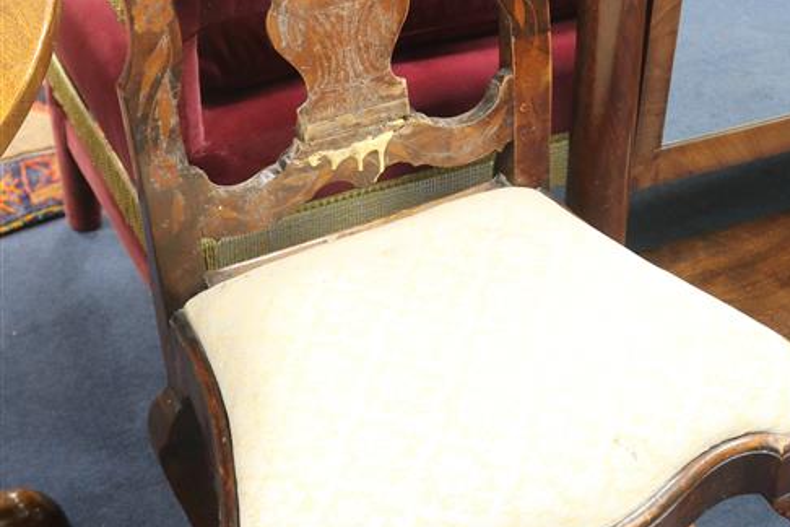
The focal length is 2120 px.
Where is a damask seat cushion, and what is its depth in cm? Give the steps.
Position in the image: (468, 396)
Opposite edges: (234, 444), (771, 332)
Size in pixels = √((771 − 234)² + (444 − 332)²) = 549 px
Actual size ≈ 46.8 cm
Distance from the camera = focal length × actual size ÷ size in pixels = 2120 × 46.8 ÷ 549 = 180.7 cm
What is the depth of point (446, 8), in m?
2.180
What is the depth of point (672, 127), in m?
2.235
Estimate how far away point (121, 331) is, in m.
2.591
